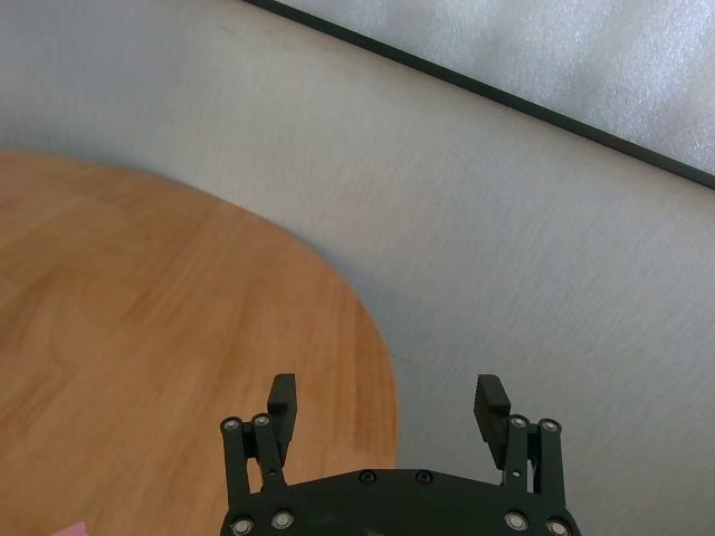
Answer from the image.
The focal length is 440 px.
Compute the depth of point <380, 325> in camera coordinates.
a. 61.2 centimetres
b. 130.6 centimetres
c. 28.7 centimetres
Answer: a. 61.2 centimetres
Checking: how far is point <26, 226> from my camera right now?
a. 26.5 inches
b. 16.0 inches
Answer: b. 16.0 inches
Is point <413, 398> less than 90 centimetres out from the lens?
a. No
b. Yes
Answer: b. Yes
